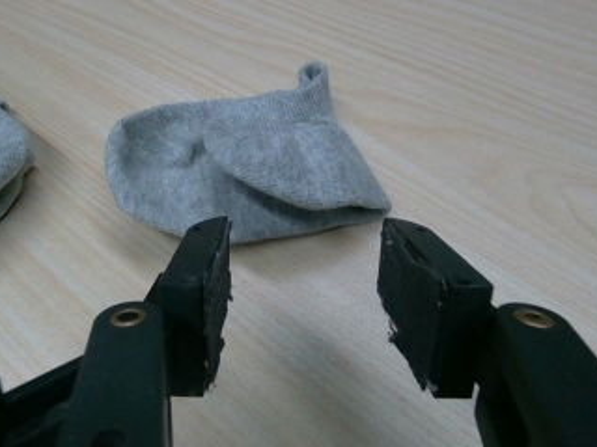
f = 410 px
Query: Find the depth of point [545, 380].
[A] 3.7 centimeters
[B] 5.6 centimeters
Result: [B]
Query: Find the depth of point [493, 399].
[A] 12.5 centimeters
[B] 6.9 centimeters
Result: [B]
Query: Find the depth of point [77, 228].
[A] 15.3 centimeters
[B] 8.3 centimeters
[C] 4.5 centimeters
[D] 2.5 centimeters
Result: [A]
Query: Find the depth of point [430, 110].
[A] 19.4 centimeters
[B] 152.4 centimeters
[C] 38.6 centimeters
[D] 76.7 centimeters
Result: [A]
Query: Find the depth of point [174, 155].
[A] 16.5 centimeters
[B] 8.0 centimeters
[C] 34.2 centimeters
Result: [A]
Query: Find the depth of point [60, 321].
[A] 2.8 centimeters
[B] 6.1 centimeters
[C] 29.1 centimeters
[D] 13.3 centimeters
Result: [D]
